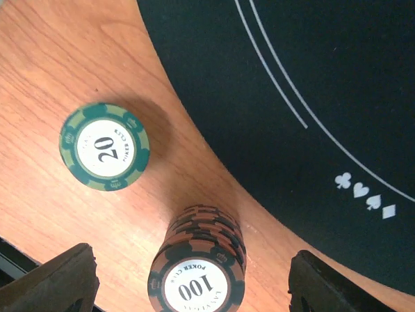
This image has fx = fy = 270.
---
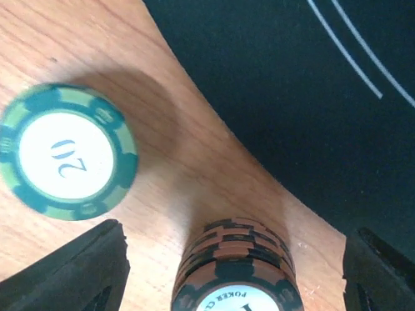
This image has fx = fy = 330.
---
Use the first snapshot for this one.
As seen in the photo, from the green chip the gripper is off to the right.
